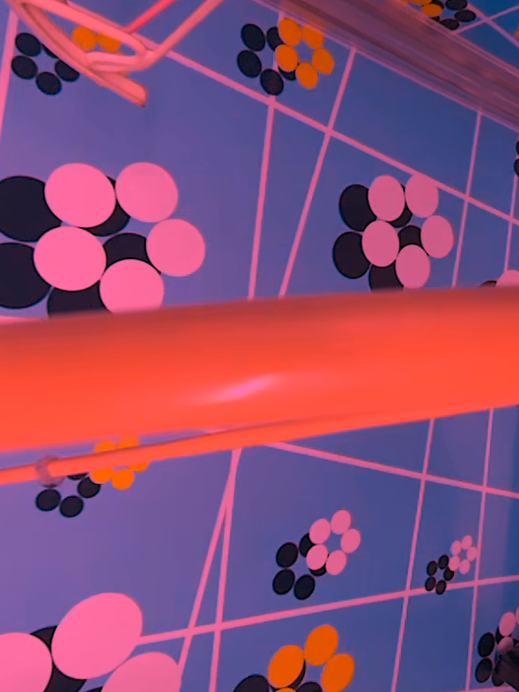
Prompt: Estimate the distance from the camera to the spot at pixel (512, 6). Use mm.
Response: 502 millimeters

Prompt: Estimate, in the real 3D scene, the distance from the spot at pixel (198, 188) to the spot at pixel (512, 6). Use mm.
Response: 295 millimeters

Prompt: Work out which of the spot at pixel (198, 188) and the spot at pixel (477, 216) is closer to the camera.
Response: the spot at pixel (198, 188)

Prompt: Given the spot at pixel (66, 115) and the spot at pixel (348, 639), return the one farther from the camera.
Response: the spot at pixel (348, 639)

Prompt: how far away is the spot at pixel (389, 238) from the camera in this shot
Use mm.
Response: 567 millimeters

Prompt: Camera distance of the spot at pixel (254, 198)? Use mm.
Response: 499 millimeters

